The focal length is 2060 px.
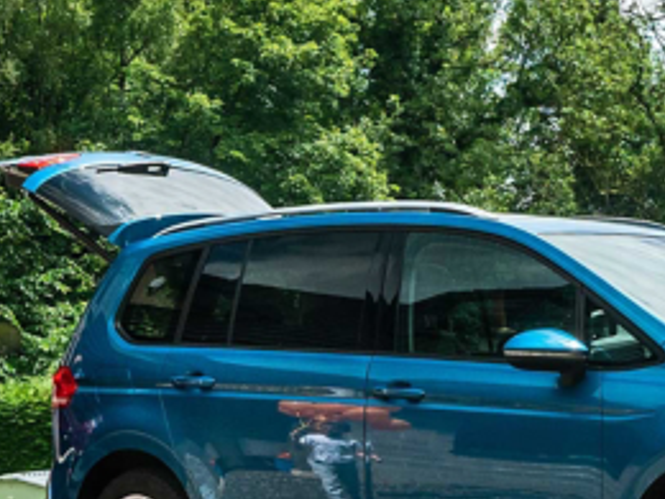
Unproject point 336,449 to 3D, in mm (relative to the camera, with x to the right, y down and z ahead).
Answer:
(14, 885, 9221)

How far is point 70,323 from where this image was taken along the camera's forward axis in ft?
144

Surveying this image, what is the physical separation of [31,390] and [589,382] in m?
24.5

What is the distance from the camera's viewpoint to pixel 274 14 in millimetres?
48483

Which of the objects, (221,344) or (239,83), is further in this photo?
(239,83)

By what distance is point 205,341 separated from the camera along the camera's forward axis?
9.92 metres

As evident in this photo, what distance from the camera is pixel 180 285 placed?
33.2 ft

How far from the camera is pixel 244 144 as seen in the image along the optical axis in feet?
154

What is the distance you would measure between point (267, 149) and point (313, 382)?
37.9 m

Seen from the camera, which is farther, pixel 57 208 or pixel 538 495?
pixel 57 208

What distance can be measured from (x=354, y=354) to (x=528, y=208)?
43.8 meters

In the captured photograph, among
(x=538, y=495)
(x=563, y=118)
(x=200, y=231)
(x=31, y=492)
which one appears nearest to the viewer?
(x=538, y=495)

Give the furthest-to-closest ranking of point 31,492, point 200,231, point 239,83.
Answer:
point 239,83 > point 31,492 > point 200,231

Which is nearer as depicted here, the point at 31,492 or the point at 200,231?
the point at 200,231

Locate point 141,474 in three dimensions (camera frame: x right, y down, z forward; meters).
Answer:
(-0.92, 1.09, 9.98)

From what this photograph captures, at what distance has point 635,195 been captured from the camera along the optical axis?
56.4 metres

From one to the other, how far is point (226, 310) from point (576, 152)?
47.4 meters

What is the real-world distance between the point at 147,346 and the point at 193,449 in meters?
0.65

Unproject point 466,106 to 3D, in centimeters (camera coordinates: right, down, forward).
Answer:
(342, -367, 5301)

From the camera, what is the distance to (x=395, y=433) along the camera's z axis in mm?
9018

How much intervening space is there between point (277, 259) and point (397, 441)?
4.02ft

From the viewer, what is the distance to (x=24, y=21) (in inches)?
1871

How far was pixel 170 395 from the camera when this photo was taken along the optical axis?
985 cm
